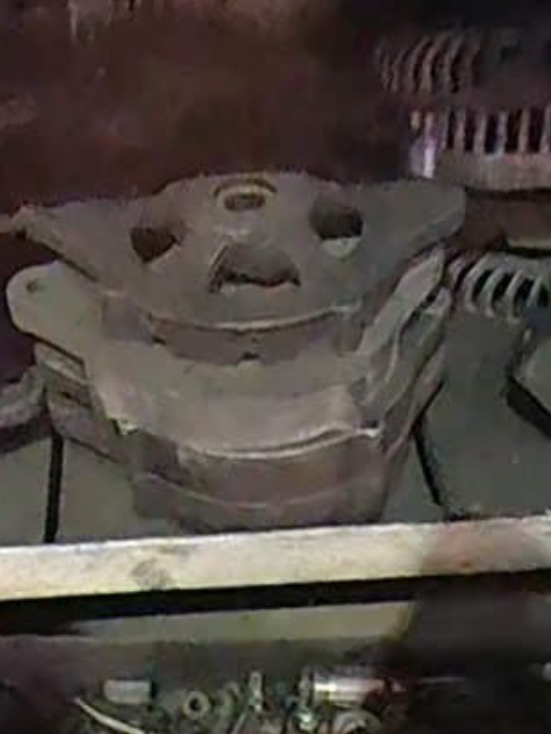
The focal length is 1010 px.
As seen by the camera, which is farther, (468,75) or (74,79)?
(74,79)

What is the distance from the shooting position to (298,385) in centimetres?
39.9

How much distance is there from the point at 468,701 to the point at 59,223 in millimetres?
315

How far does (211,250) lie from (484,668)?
0.869 feet

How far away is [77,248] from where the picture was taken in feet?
1.44

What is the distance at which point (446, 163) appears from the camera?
543mm

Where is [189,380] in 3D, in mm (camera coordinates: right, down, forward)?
(-34, 5, 398)

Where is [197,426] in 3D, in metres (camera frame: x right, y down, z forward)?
(-0.032, 0.024, 0.407)

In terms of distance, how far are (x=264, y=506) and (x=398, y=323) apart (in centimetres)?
9.8

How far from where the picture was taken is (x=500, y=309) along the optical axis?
1.829ft

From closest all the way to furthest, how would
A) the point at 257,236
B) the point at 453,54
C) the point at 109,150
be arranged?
the point at 257,236 < the point at 453,54 < the point at 109,150

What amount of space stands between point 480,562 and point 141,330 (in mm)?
186

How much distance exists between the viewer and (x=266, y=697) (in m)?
0.51

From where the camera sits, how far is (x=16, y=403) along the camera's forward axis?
0.47m

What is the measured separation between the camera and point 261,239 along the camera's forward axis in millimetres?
412

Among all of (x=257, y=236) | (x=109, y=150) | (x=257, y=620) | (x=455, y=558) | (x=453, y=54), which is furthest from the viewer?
(x=109, y=150)

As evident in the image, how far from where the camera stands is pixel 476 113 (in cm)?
52.0

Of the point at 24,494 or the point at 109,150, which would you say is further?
the point at 109,150

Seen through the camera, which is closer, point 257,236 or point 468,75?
point 257,236

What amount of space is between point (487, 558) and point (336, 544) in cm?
7.0

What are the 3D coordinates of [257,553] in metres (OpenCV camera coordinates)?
(-0.008, 0.084, 0.448)

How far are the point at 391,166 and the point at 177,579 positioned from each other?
255 millimetres

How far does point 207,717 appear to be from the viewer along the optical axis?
1.626 feet
